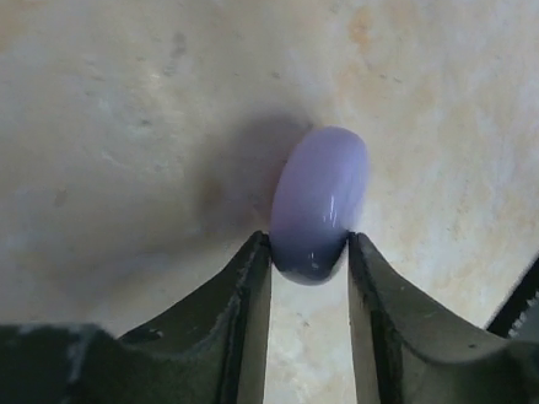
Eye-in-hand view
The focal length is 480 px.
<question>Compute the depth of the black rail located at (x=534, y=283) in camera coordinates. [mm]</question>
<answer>353 mm</answer>
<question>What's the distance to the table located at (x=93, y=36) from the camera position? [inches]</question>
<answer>4.4 in</answer>
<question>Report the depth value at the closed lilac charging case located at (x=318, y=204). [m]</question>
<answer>0.131 m</answer>
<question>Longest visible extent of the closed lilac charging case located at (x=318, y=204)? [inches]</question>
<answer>1.9 in</answer>
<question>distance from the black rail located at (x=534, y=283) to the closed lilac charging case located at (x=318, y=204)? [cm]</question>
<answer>28.4 cm</answer>
